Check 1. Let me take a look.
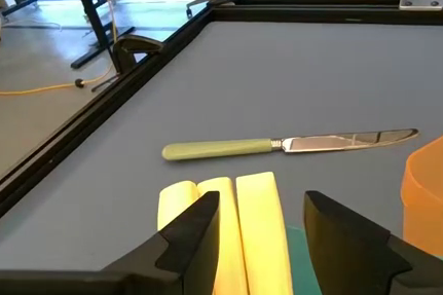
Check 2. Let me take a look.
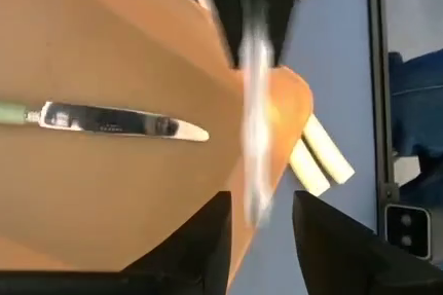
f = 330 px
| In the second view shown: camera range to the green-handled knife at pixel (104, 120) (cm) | 23 |
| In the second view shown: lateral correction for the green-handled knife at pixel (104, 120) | left |
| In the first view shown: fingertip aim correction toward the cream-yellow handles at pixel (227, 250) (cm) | 1 to the left, 3 down |
